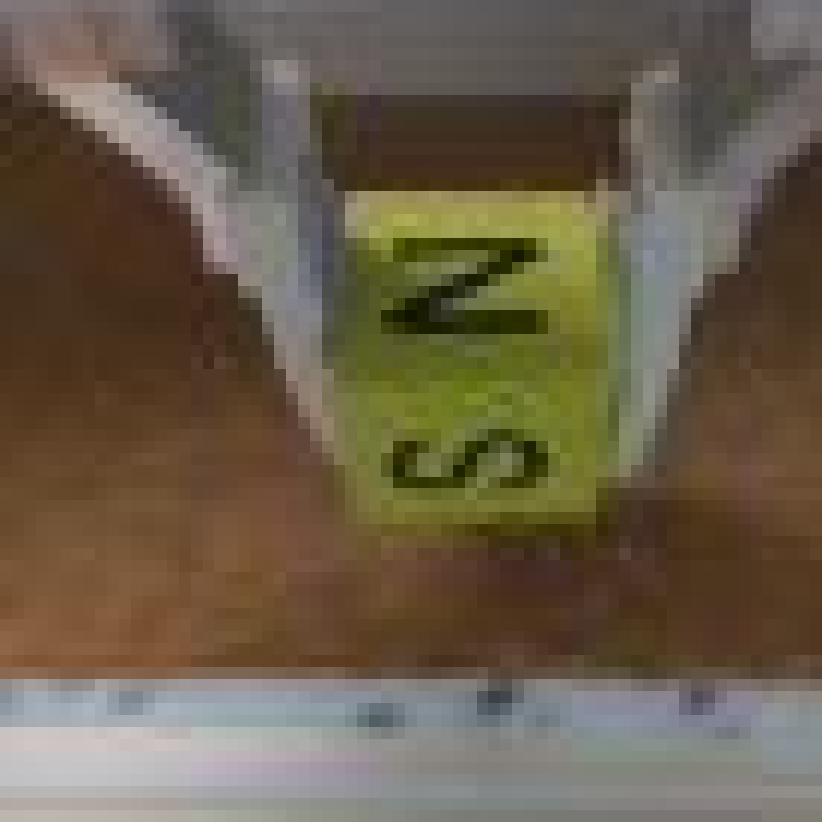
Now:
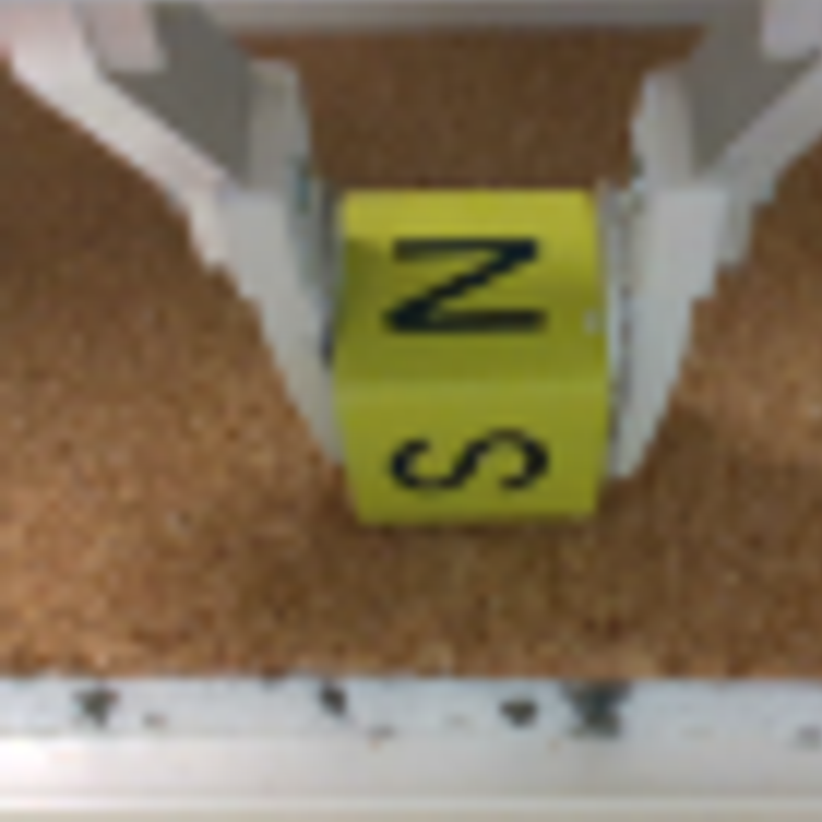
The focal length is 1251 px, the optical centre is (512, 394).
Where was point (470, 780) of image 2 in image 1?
[811, 772]
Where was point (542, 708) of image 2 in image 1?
out of view
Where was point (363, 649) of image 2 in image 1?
[713, 658]
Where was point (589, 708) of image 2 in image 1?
out of view
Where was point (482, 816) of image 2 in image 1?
out of view
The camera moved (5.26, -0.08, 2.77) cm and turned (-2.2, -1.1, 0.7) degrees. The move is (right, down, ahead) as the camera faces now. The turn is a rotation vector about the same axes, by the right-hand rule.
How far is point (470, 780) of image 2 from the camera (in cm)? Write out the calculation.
In image 1: (811, 772)
Lens distortion: small
With the camera's turn undone = (811, 772) rotated by (2.2, 1.1, -0.7) degrees = (837, 718)
Shift in x = 837 - 470 = 367 px
Pixels from centre = 837 - 512 = 325 px
Depth = (focal length * move right - pixels from centre * move ahead) / shift = (1251 * 5.26 - 325 * 2.77) / 367 = (6580.26 - 900.25) / 367 = 5680.01 / 367 = 15.5 cm
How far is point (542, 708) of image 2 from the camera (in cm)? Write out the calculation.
In image 1: out of view, so can't triangulate
Depth by eye ~ 15.7 cm
